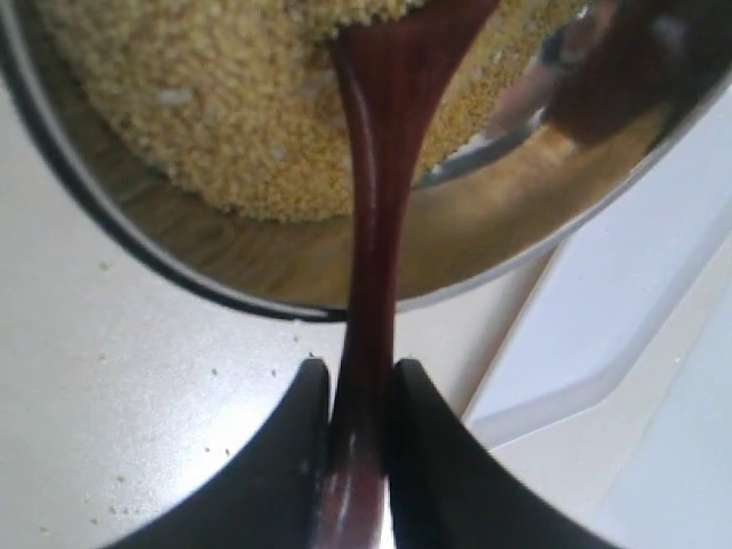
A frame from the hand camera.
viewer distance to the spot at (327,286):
11 cm
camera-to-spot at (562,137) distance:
14 cm
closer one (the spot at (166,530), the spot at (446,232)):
the spot at (166,530)
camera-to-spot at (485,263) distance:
13 cm
